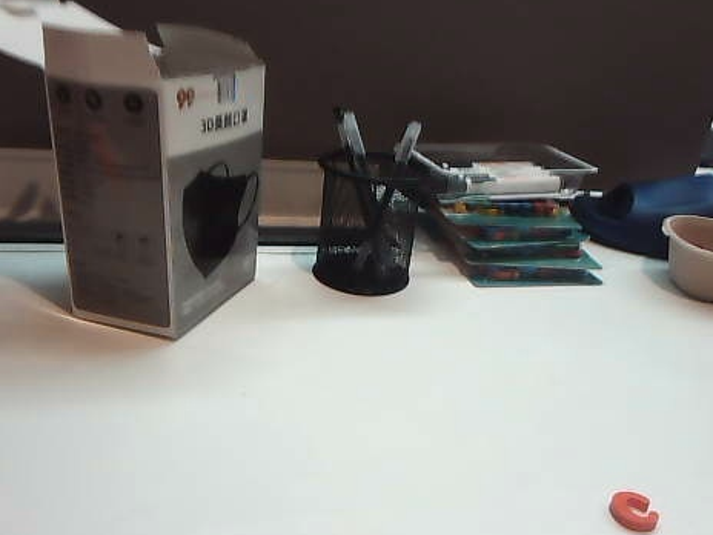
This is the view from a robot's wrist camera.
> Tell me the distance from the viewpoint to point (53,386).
Maybe 41.0 cm.
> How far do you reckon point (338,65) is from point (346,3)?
The distance is about 5.7 cm.
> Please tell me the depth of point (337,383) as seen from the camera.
Maybe 44.2 cm.
